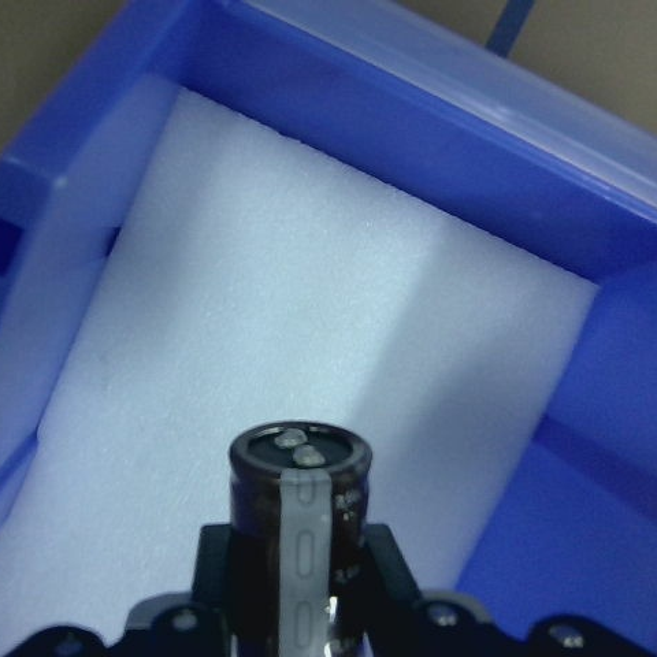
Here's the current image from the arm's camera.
**What planar nudge makes the fingers point straight at the blue bin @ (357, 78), in inches?**
Right by 0.9 in, up by 5.3 in.

**What's the fingertip-to-target distance if the target is the capacitor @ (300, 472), in inches?**
1.6 in.

**how far do the fingers have to go forward to get to the blue bin
[inches]**
2.1 in.

